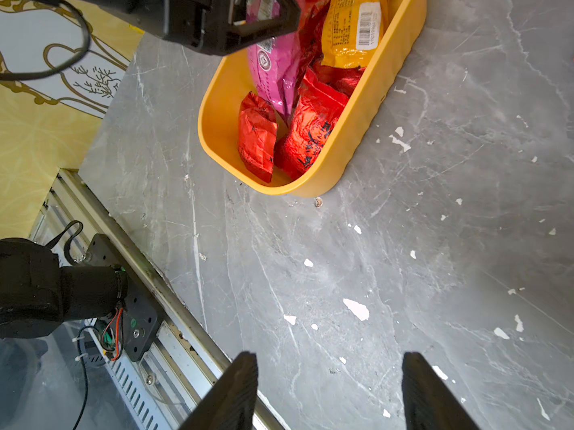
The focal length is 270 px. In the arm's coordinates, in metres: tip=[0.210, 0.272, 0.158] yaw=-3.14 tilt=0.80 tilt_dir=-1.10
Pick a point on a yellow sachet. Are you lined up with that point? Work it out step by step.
Yellow sachet: at (358, 14)
Going straight down, the gripper lands at: (401, 317)
Error right in the image ≈ -0.014 m
Error up in the image ≈ 0.236 m
Image right, in the arm's axes = (cos(yaw), sin(yaw)) = (cos(-3.14), sin(-3.14)) = (-1.000, -0.002)
Image up, in the arm's axes = (-sin(yaw), cos(yaw)) = (0.002, -1.000)
Move = error right * image right + error up * image up = -0.014 * (-1.000, -0.002) + 0.236 * (0.002, -1.000) = (0.014, -0.236) m
Target = tip + move = (0.210, 0.272) + (0.014, -0.236) = (0.224, 0.036) m
Distance to move = sqrt(0.014^2 + (-0.236)^2) = 0.236 m
Lined up (within 0.02 m)? 0.236 >= 0.02, so no
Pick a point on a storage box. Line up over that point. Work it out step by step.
Storage box: at (231, 84)
Going straight down, the gripper lands at: (401, 317)
Error right in the image ≈ -0.156 m
Error up in the image ≈ 0.216 m
Image right, in the arm's axes = (cos(yaw), sin(yaw)) = (cos(-3.14), sin(-3.14)) = (-1.000, -0.002)
Image up, in the arm's axes = (-sin(yaw), cos(yaw)) = (0.002, -1.000)
Move = error right * image right + error up * image up = -0.156 * (-1.000, -0.002) + 0.216 * (0.002, -1.000) = (0.156, -0.216) m
Target = tip + move = (0.210, 0.272) + (0.156, -0.216) = (0.366, 0.056) m
Distance to move = sqrt(0.156^2 + (-0.216)^2) = 0.266 m
Lined up before the move (within 0.02 m)? 0.266 >= 0.02, so no
